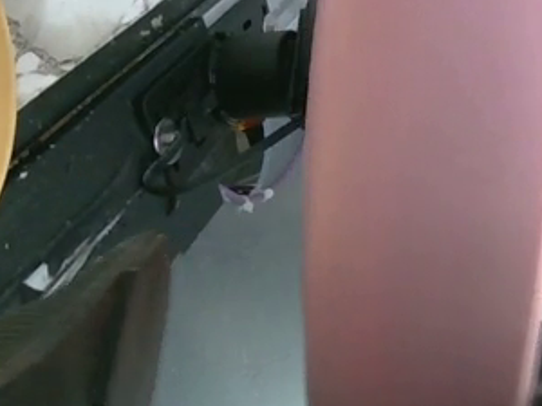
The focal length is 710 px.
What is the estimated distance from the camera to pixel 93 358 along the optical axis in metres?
0.108

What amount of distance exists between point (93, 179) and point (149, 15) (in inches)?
4.75

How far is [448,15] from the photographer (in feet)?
0.208

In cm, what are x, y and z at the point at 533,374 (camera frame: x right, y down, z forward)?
(2.6, 1.7, 6.9)

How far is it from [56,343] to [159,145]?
375 millimetres

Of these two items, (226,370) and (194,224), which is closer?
(194,224)

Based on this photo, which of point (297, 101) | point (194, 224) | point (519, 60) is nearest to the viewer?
point (519, 60)

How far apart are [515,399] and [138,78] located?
0.409 meters

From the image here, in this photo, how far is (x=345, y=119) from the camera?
0.068 m

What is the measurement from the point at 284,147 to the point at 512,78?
56.9 centimetres

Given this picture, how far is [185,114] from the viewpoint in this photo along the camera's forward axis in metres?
0.485

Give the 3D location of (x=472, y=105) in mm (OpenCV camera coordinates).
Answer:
(19, -9, 64)

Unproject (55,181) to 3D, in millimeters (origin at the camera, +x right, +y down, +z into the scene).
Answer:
(-116, -12, 390)

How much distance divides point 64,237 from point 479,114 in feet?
1.173

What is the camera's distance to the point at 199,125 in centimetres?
50.1

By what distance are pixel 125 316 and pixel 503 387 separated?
0.073 meters

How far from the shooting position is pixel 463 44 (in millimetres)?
63

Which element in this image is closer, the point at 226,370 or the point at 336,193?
the point at 336,193

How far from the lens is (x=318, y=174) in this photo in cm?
7.0

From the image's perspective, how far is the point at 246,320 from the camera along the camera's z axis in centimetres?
57.9

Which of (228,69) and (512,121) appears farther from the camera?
(228,69)

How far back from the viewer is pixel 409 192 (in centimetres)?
6.7

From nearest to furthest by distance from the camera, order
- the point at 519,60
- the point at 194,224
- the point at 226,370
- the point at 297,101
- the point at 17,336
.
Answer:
the point at 519,60
the point at 17,336
the point at 297,101
the point at 194,224
the point at 226,370
